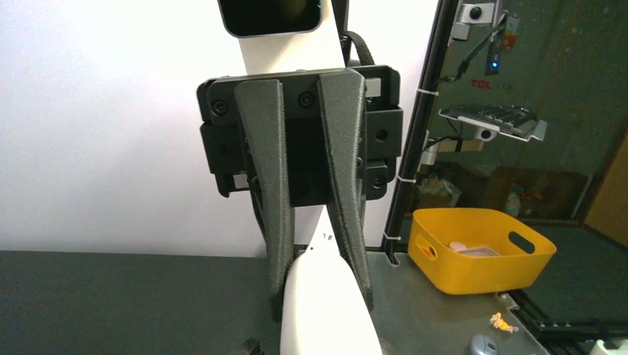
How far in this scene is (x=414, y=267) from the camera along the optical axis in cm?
79.9

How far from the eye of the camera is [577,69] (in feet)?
8.71

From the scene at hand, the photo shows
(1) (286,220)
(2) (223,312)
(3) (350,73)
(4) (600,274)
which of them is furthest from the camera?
(4) (600,274)

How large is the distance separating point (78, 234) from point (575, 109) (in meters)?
3.57

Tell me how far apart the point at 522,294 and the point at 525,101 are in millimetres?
2524

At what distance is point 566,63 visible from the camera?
262.0 cm

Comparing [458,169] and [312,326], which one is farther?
[458,169]

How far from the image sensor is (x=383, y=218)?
83.1 cm

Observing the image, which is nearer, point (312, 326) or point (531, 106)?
point (312, 326)

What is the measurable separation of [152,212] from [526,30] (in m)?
2.92

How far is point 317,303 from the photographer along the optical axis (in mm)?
80

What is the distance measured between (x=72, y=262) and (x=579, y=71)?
353.4 centimetres

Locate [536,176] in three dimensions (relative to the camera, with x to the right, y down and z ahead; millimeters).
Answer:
(2096, -37, 3044)

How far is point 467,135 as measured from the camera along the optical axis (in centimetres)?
80.5

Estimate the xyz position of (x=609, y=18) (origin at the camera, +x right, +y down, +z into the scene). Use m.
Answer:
(2.310, -1.279, 2.518)

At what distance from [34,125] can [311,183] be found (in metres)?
0.74

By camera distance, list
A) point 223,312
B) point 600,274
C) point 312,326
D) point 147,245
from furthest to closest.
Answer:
point 600,274, point 147,245, point 223,312, point 312,326

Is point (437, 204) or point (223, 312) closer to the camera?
point (223, 312)

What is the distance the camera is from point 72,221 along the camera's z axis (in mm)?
724

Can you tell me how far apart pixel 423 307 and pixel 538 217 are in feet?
10.73

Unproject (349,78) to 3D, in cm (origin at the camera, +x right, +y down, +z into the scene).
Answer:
(1.4, -4.3, 13.7)

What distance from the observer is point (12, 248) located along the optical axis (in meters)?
0.73

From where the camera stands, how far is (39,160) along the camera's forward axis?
0.67 m
